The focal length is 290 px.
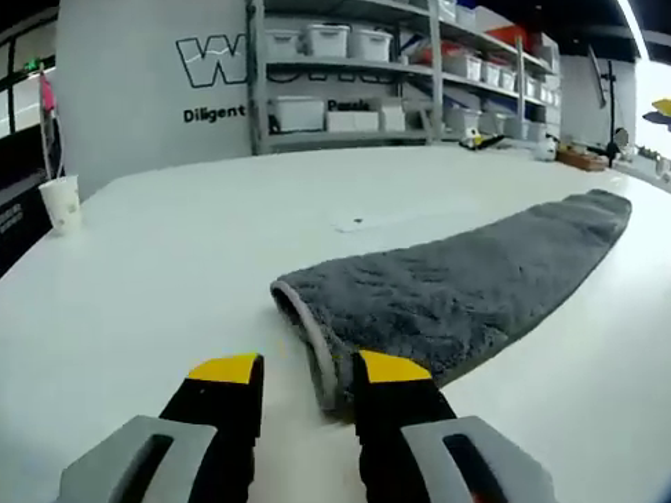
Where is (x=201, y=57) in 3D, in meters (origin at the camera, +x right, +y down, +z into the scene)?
(-1.053, -1.565, 1.798)

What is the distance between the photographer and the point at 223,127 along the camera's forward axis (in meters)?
2.149

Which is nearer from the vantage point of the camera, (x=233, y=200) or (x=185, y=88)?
(x=233, y=200)

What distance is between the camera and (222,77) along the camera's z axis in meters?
1.957

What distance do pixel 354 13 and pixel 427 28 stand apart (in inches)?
33.66

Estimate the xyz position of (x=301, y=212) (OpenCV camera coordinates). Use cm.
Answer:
(-4.5, -5.1, 38.3)

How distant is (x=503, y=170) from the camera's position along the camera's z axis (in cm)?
70.0

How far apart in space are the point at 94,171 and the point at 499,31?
210.76 inches

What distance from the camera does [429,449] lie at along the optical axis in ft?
0.201

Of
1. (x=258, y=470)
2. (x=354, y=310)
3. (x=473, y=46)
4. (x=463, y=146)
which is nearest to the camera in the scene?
(x=258, y=470)

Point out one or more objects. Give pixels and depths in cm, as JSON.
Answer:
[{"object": "towel", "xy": [465, 288], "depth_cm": 18.7}, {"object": "plain white table", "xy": [161, 268], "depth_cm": 24.7}]

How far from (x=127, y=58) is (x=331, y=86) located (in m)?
1.832

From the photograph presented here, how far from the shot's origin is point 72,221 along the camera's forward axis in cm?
30.0

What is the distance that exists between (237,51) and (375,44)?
113.3cm

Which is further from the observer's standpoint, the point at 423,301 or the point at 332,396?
the point at 423,301

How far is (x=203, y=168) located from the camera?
0.689 m

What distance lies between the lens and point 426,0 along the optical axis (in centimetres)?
188.5

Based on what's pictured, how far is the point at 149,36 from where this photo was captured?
148.1 cm
